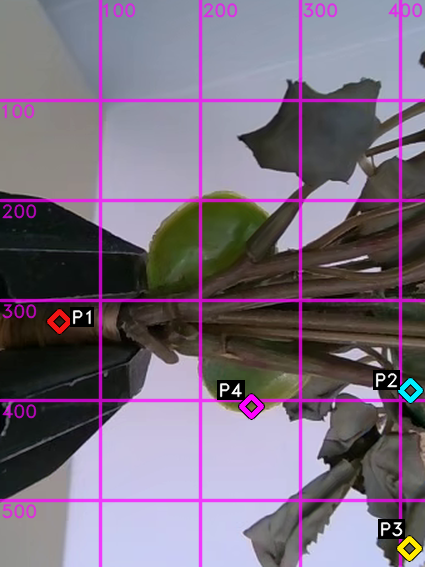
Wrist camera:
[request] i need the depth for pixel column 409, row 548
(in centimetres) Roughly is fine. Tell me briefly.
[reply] 11cm or so.
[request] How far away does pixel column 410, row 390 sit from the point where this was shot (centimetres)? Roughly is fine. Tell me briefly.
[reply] 9cm, roughly.
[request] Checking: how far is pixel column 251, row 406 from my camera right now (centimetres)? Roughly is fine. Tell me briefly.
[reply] 10cm, roughly.
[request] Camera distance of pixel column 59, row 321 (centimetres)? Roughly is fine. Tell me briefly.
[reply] Looks like 9cm.
